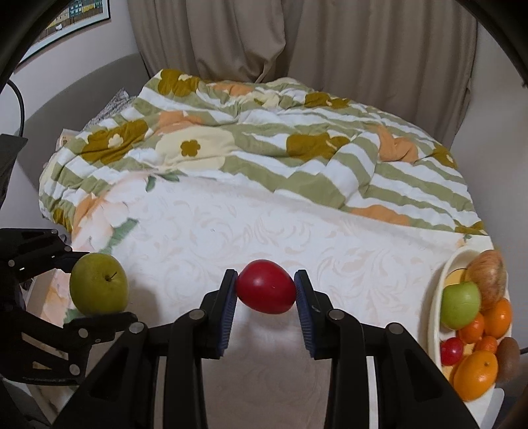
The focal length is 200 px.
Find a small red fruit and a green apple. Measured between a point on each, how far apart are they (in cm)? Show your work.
Small red fruit: at (264, 286), depth ≈ 10.4 cm
Green apple: at (98, 279), depth ≈ 9.8 cm
Gap in the image plane ≈ 11.2 cm
Depth gap = 10.4 - 9.8 = 0.6 cm
Total distance = √(gap in the image plane² + depth gap²) = √(11.2² + 0.6²) = 11.2 cm
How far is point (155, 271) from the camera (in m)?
0.186
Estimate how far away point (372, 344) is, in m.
0.063
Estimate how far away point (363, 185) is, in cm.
49.0
